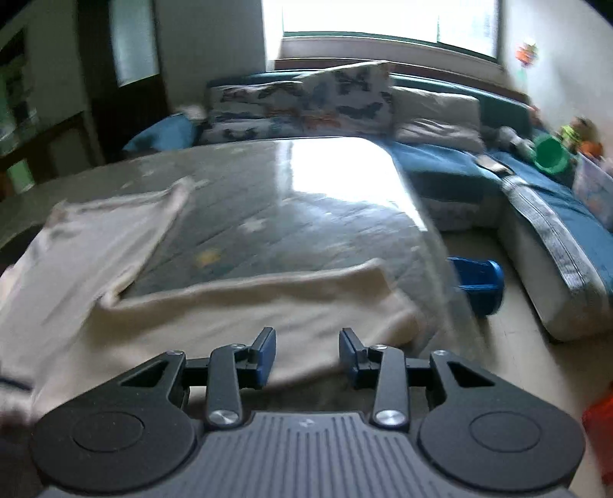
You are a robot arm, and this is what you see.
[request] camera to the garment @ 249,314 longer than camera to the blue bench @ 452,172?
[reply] Nope
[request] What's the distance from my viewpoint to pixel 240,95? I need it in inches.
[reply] Around 57.9 inches
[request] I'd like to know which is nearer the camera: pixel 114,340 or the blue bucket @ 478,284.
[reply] Pixel 114,340
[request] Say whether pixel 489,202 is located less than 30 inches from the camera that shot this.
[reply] Nope
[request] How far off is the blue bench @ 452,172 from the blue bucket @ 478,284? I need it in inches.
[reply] Around 20.8 inches
